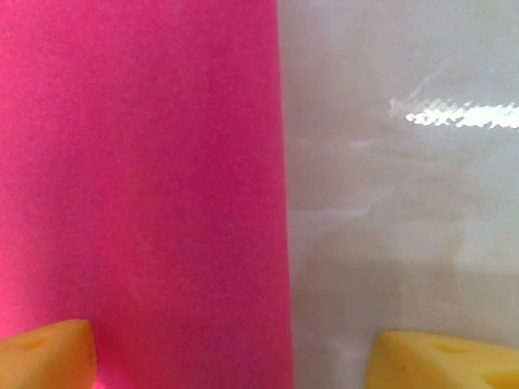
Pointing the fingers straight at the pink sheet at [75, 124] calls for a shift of 2.8 cm left and 4.6 cm up.
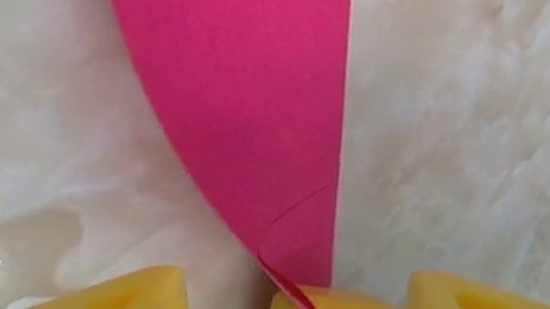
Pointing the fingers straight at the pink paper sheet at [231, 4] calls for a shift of 1.8 cm left and 0.8 cm up.
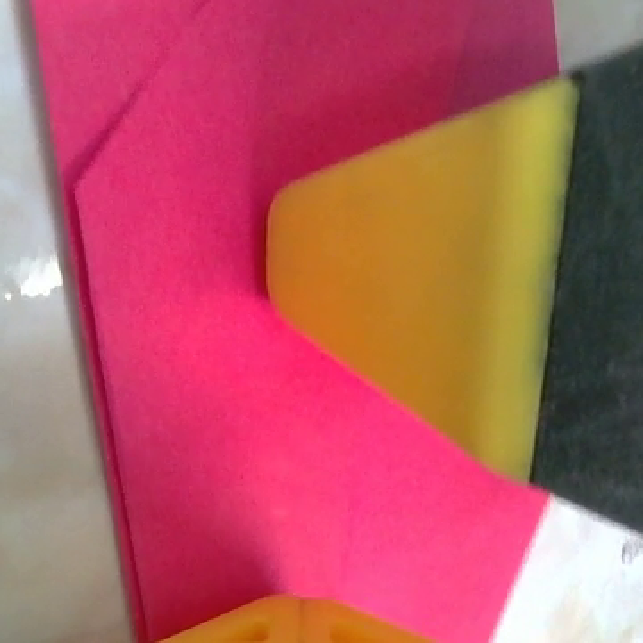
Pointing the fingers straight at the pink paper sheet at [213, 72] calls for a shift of 1.1 cm left and 6.8 cm up.
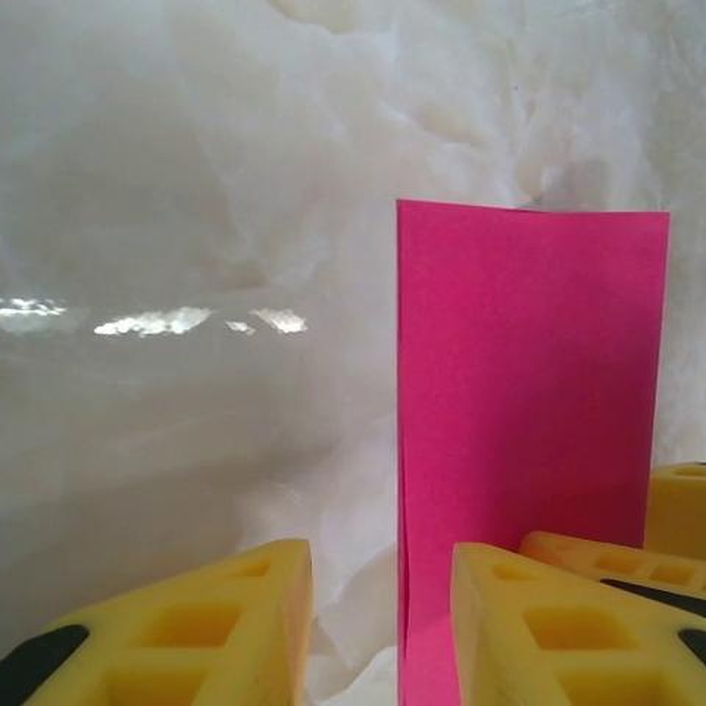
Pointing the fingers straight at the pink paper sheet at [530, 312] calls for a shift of 3.7 cm right and 1.8 cm up.
